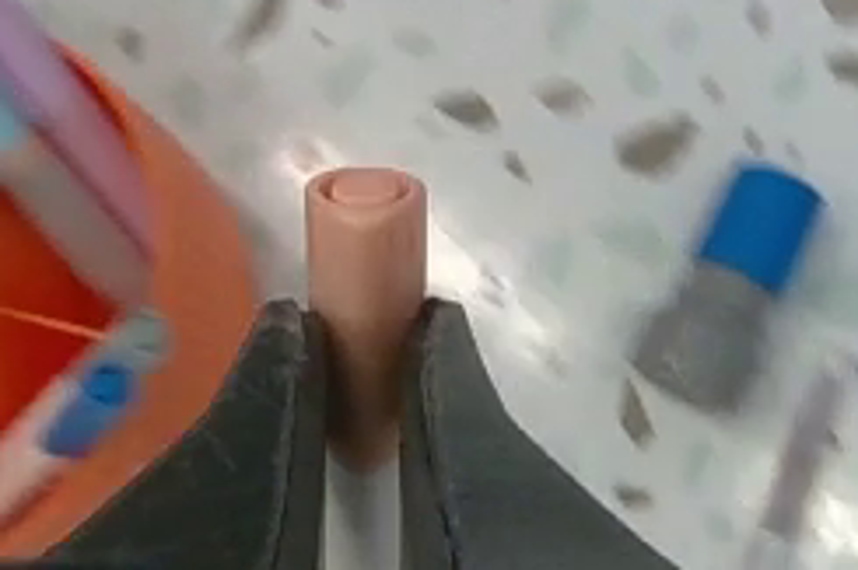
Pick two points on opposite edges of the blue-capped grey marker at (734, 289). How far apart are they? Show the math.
Physical size ≈ 6.6 cm
Edge pixels: (677, 393), (798, 176)
Size in pixels = sqrt((798 - 677)^2 + (393 - 176)^2) = 248 px
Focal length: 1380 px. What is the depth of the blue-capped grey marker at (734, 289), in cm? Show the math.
Distance from the camera = focal length * physical size / size in pixels = 1380 * 6.6 / 248 = 36.7 cm
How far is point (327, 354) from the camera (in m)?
0.133
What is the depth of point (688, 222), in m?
0.394
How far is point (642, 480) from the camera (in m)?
0.376
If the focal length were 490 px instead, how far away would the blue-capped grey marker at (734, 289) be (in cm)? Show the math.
Distance from the camera = focal length * physical size / size in pixels = 490 * 6.6 / 248 = 13.0 cm
